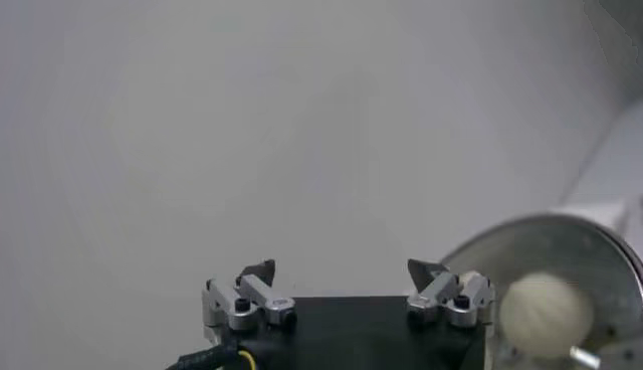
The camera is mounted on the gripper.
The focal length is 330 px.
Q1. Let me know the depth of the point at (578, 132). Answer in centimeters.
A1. 68.3

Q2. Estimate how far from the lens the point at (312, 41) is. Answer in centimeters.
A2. 62.4

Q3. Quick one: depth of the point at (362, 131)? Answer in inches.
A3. 24.4

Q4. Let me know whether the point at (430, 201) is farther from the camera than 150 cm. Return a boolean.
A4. false

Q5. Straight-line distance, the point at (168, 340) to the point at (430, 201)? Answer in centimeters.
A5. 51.6

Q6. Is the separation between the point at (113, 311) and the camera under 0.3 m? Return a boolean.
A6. false

